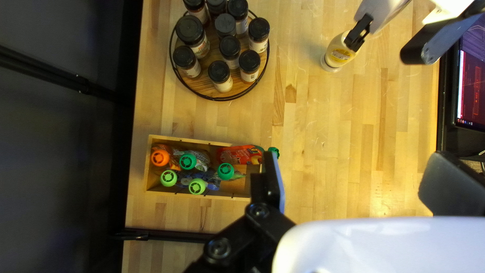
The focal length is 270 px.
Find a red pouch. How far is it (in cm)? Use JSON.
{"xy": [240, 153], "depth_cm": 58.6}
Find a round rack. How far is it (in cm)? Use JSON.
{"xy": [214, 97], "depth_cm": 65.0}
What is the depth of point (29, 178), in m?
0.558
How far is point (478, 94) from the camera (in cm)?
69.7
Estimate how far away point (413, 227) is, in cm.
7.8
